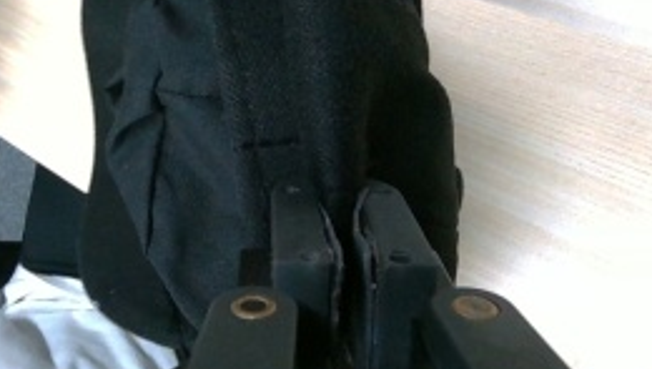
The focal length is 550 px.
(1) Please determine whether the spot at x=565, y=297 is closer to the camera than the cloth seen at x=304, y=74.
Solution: no
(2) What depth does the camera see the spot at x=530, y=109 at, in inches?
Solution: 9.6 inches
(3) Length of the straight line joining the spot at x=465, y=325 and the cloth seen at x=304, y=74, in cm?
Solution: 6.1 centimetres
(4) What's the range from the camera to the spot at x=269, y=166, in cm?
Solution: 11.8 centimetres
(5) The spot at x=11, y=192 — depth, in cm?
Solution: 127.6 centimetres
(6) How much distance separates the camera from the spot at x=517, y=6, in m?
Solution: 0.241 metres
